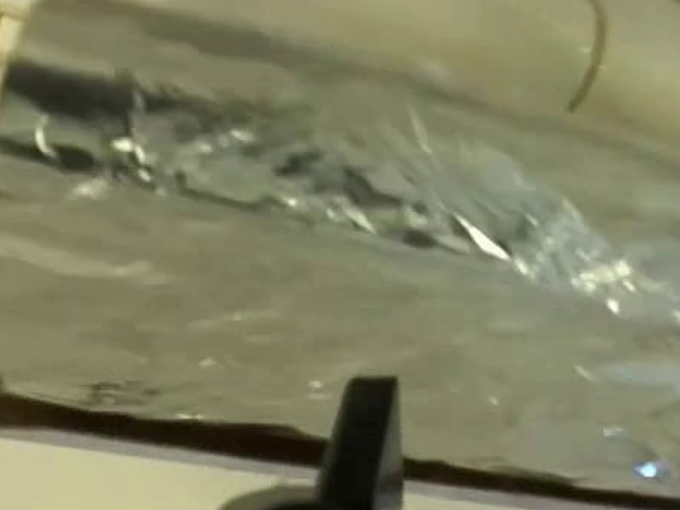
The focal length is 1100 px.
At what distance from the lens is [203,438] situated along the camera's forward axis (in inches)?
12.77

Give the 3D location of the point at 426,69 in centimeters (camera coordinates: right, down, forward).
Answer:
(2.1, -4.4, 26.2)

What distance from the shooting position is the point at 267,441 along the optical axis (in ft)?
1.083

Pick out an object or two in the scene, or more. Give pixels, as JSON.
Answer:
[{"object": "tin foil", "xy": [426, 289]}]

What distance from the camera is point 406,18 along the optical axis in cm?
25.2

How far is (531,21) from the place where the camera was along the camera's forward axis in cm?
25.7

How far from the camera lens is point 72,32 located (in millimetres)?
230

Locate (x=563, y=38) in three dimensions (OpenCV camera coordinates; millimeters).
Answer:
(54, -52, 261)

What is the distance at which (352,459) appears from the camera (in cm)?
13.3

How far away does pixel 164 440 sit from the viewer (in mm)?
319

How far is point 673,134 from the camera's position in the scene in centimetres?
28.7
